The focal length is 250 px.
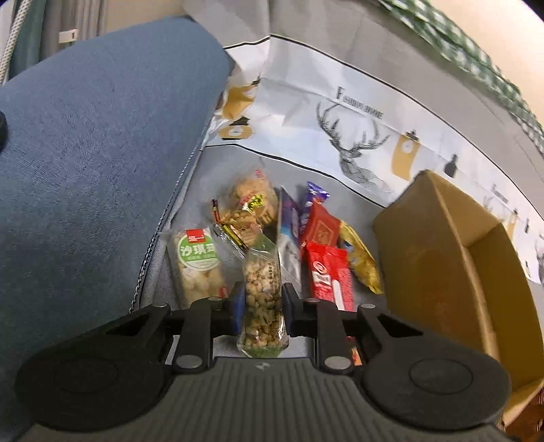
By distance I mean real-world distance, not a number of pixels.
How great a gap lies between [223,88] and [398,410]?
0.423 m

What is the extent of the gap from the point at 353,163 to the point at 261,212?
30.5 cm

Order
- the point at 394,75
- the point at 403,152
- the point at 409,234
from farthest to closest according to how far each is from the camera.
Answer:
the point at 403,152, the point at 394,75, the point at 409,234

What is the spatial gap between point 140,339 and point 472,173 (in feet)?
2.711

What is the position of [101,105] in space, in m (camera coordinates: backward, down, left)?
(-0.118, -0.075, 0.101)

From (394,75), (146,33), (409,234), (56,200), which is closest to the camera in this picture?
(56,200)

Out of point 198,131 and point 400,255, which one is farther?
point 400,255

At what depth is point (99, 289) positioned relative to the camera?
0.365 feet

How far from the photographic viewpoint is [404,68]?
41.4cm

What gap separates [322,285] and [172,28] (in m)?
0.382

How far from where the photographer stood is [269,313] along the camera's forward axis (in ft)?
0.424

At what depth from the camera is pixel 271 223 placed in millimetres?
283

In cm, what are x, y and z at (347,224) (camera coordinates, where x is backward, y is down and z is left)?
(-36.6, -0.5, -12.4)

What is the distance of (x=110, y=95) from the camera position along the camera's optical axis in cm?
12.6

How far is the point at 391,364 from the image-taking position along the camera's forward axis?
0.055 metres

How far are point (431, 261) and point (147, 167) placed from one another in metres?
0.317

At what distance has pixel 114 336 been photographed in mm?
65

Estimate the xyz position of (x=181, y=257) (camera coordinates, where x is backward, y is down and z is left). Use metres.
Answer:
(-0.214, 0.026, 0.074)

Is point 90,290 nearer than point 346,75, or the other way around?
point 90,290

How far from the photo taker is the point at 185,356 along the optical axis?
6.1 centimetres

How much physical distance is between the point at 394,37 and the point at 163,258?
594 millimetres

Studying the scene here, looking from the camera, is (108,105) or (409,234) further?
(409,234)

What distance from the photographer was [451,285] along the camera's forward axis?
221mm
